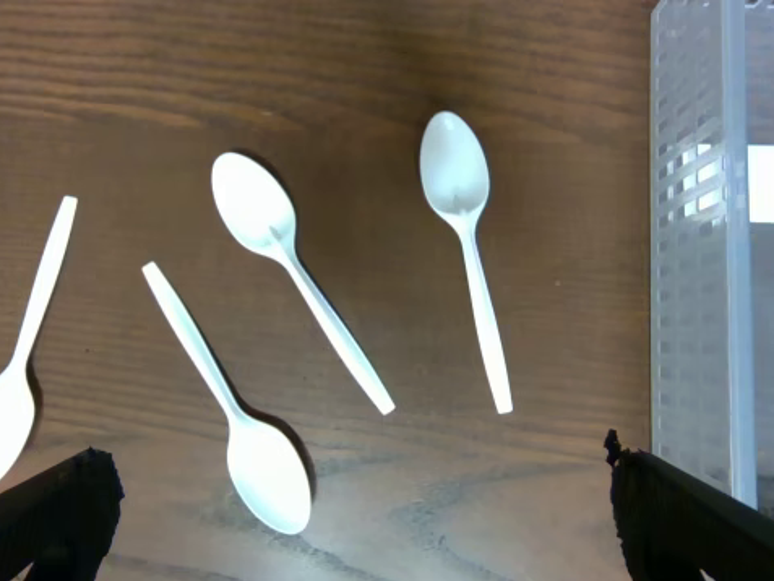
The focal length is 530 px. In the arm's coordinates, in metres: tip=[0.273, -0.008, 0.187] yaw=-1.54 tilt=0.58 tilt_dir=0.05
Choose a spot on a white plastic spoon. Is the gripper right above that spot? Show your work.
White plastic spoon: at (455, 169)
Going straight down, the gripper lands at: (361, 397)
Error right in the image ≈ 0.052 m
Error up in the image ≈ 0.126 m
Image right, in the arm's axes = (cos(yaw), sin(yaw)) = (cos(-1.54), sin(-1.54)) = (0.031, -1.000)
Image up, in the arm's axes = (-sin(yaw), cos(yaw)) = (1.000, 0.031)
Move = error right * image right + error up * image up = 0.052 * (0.031, -1.000) + 0.126 * (1.000, 0.031) = (0.128, -0.048) m
New position = tip + move = (0.273, -0.008) + (0.128, -0.048) = (0.401, -0.056) m
Length of the move = sqrt(0.128^2 + (-0.048)^2) = 0.137 m
Lined up (within 0.02 m)? 0.137 >= 0.02, so no
